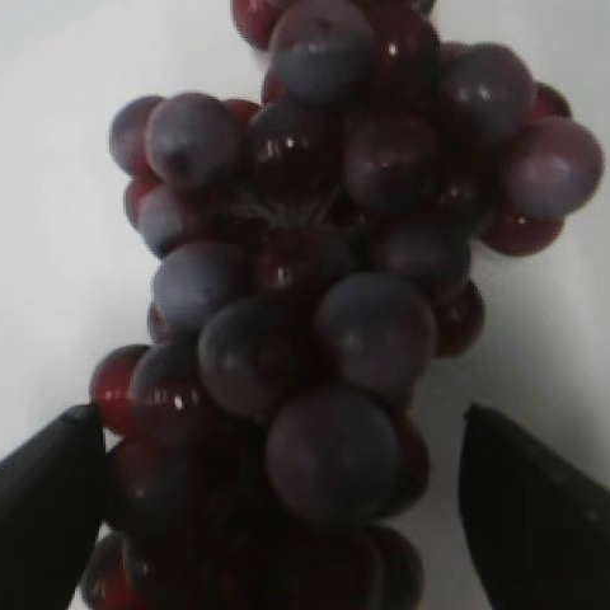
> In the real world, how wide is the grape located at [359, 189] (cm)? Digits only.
1.6
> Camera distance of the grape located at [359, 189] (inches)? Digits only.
4.1
